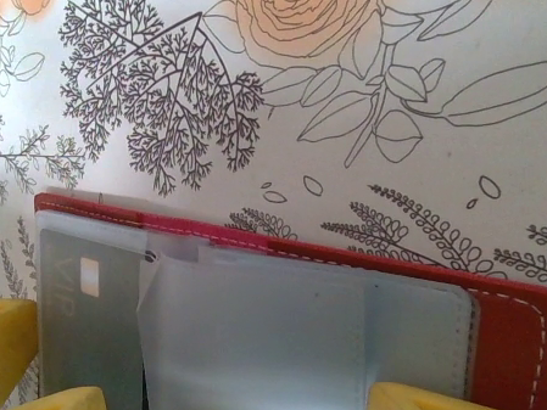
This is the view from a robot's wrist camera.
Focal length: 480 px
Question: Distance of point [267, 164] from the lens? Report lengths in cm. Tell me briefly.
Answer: Point [267, 164] sits about 11.1 centimeters away.

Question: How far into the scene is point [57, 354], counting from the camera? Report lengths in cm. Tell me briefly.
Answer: Roughly 15.3 centimeters.

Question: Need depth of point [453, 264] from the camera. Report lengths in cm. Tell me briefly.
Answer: 9.0 centimeters, roughly.

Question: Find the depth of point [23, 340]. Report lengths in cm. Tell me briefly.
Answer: About 16.1 centimeters.

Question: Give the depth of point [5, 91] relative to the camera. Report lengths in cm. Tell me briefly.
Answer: Its depth is about 17.3 centimeters.

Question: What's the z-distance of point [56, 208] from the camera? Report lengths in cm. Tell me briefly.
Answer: About 15.8 centimeters.

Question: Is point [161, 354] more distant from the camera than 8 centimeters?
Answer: Yes.

